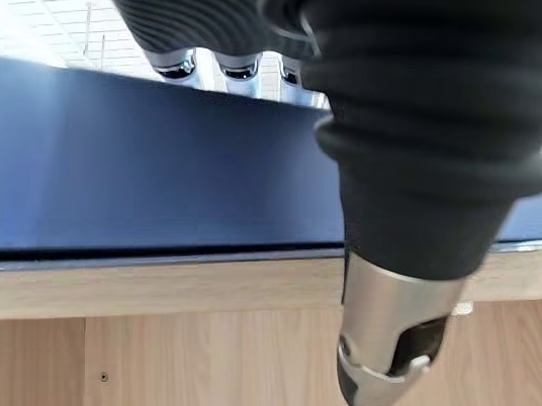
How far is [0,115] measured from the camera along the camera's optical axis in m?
0.08

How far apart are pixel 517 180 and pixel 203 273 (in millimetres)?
92

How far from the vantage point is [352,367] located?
0.275ft

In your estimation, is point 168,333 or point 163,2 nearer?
point 163,2

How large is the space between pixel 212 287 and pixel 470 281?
0.10m

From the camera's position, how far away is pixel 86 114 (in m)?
0.09

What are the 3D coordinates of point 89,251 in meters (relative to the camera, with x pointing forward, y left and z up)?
(0.087, 0.050, -0.014)

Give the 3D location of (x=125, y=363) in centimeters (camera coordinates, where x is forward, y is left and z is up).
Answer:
(37.2, 17.4, -19.2)

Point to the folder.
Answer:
(143,162)

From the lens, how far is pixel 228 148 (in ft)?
0.32

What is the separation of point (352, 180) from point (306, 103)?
2.91 inches

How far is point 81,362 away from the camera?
14.42 inches

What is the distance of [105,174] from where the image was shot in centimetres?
8.7

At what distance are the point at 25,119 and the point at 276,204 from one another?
0.07 metres

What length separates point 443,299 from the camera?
0.223 ft

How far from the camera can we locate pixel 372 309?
73 mm

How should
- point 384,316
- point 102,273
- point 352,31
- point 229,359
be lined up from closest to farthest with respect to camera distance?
point 352,31 < point 384,316 < point 102,273 < point 229,359

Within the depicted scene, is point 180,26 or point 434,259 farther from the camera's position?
point 180,26
